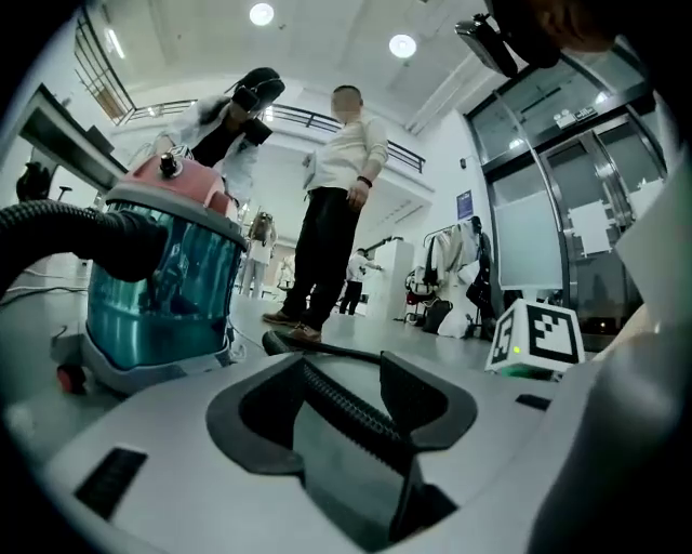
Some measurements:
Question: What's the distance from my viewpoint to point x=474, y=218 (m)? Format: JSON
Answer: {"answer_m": 1.753}

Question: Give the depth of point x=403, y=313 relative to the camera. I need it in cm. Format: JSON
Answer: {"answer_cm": 285.7}

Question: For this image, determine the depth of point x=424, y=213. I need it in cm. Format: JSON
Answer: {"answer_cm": 309.9}

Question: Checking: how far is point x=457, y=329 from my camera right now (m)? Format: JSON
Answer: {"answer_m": 1.536}

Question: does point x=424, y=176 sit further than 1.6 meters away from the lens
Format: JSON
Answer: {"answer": true}

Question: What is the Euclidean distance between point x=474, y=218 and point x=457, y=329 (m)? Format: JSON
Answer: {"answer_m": 1.434}

